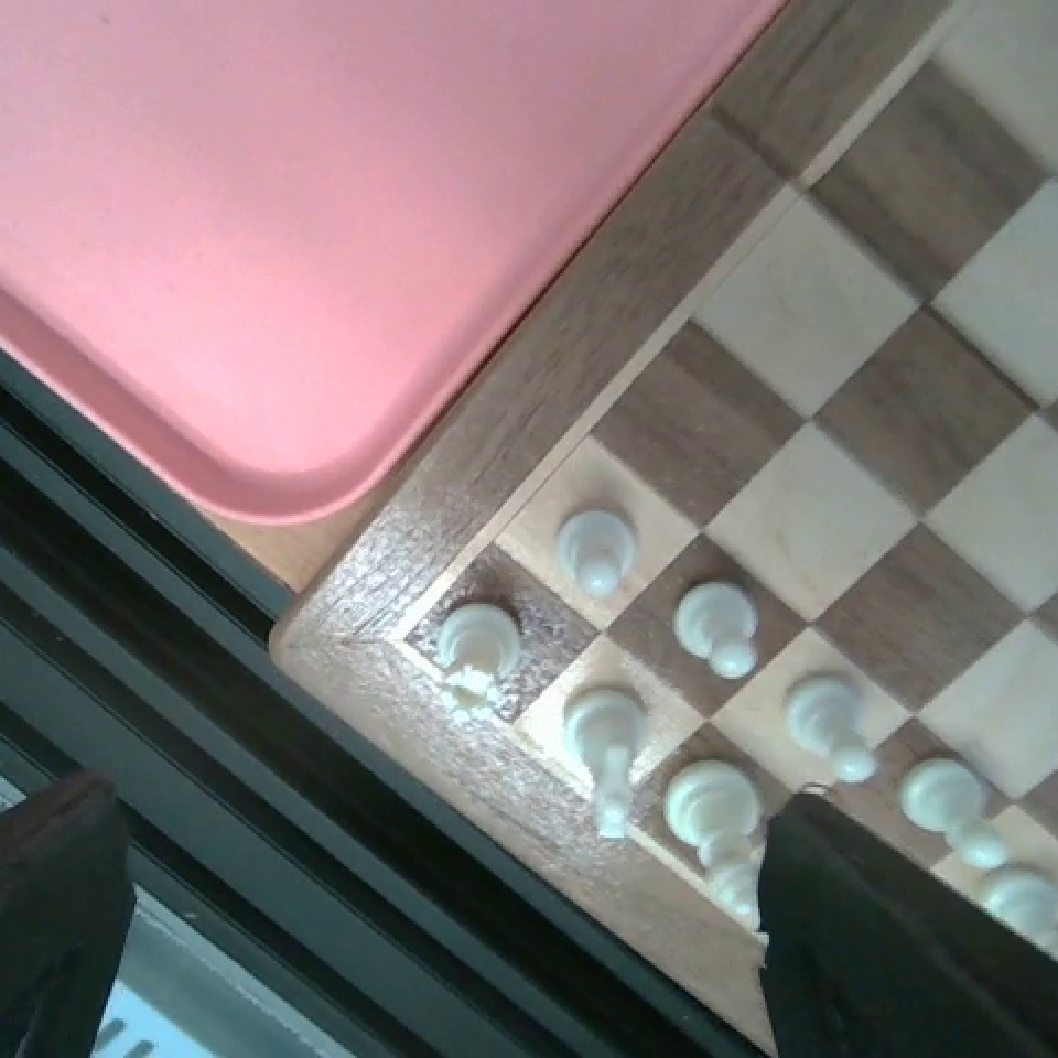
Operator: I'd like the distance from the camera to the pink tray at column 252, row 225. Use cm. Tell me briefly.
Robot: Measured from the camera, the pink tray at column 252, row 225 is 19 cm away.
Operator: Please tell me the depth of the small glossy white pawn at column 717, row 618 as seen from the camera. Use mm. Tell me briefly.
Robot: The small glossy white pawn at column 717, row 618 sits 172 mm from the camera.
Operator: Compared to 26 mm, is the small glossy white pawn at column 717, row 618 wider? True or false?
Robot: False.
